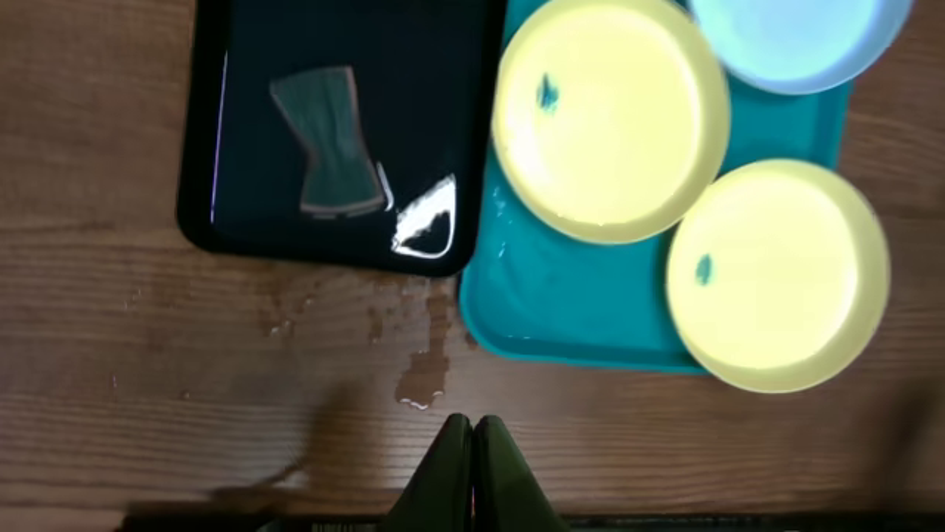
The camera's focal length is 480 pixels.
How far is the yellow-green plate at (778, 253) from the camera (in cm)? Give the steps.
Actual size: about 18.9 cm
Edges: (778, 160), (778, 392)
Apparent size = 392 - 160 = 232 px
Distance from the camera = focal length * actual size / apparent size = 480 * 18.9 / 232 = 39.1 cm
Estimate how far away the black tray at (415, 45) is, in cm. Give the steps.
Actual size: about 19.2 cm
Edges: (188, 111), (486, 140)
Apparent size = sqrt((486 - 188)^2 + (140 - 111)^2) = 299 px
Distance from the camera = focal length * actual size / apparent size = 480 * 19.2 / 299 = 30.8 cm
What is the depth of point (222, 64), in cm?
31.5
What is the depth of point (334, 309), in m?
0.349
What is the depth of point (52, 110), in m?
0.304
